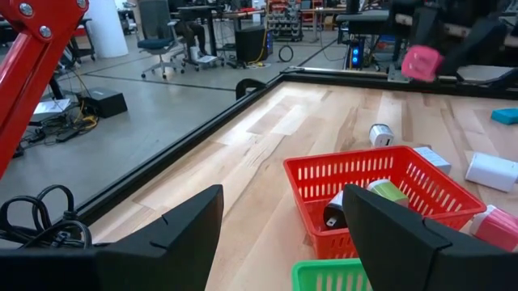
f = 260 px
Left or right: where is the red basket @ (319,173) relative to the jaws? right
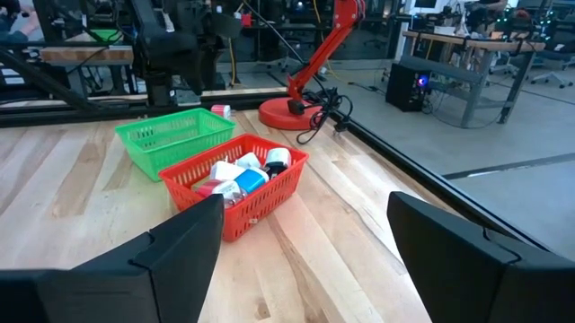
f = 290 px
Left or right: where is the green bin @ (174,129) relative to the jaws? left
